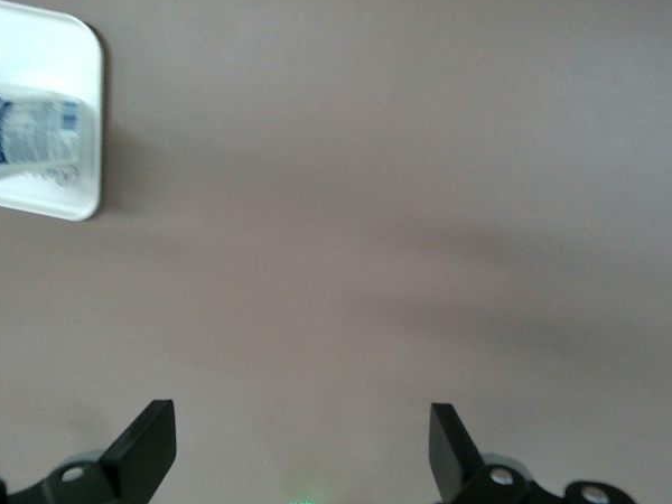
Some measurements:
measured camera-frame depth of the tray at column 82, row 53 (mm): 459
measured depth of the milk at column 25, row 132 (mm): 417
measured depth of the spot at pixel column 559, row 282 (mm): 516
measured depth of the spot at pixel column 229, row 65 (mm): 461
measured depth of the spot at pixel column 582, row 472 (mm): 600
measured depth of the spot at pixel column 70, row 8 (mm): 452
